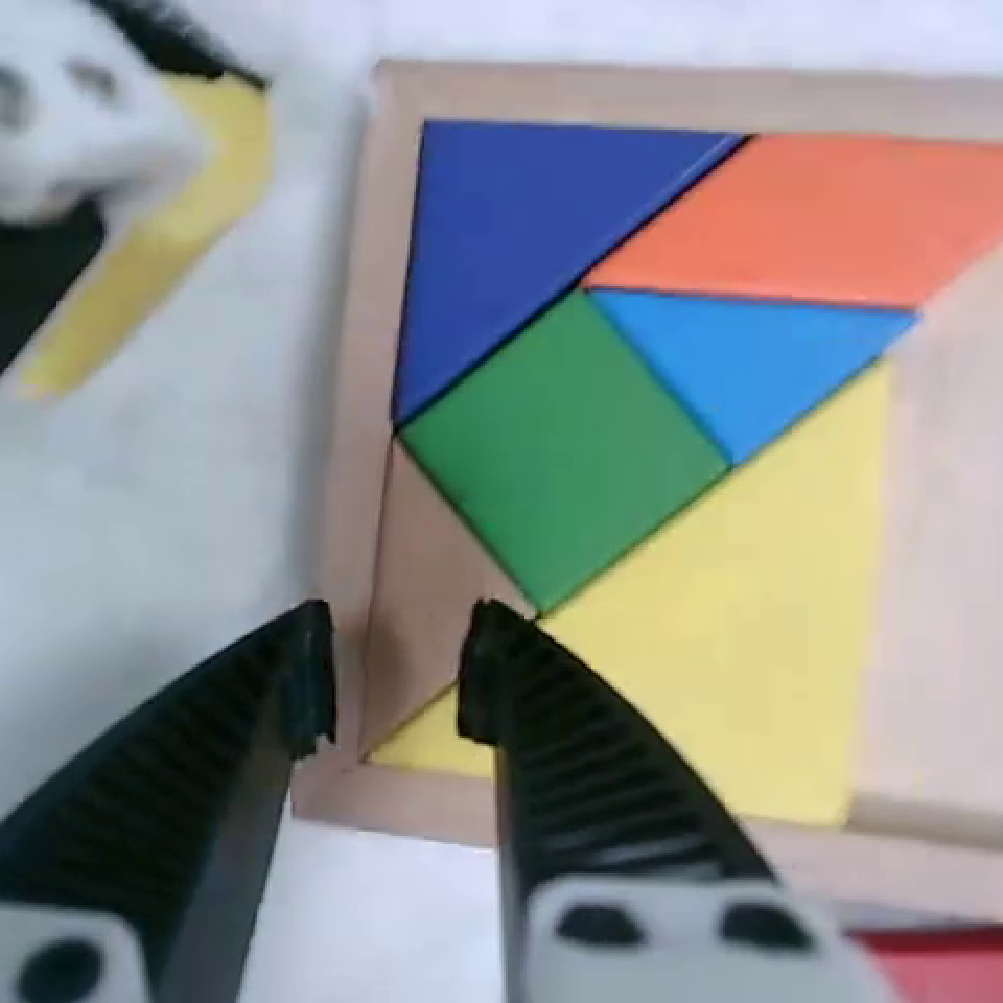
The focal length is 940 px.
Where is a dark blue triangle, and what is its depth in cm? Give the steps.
Pixel: (525, 199)
Opposite edges: (436, 120), (573, 285)
Apparent size = √((573 − 436)² + (285 − 120)²) = 214 px
Real size ≈ 3.8 cm
Distance = focal length × real size ÷ apparent size = 940 × 3.8 ÷ 214 = 16.7 cm
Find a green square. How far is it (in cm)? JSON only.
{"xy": [567, 448], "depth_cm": 15.9}
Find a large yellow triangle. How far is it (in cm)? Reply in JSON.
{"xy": [734, 630], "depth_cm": 15.6}
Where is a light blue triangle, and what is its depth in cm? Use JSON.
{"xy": [755, 356], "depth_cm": 15.6}
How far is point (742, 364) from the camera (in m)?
0.156
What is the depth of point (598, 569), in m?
0.158
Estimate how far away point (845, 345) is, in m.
0.154
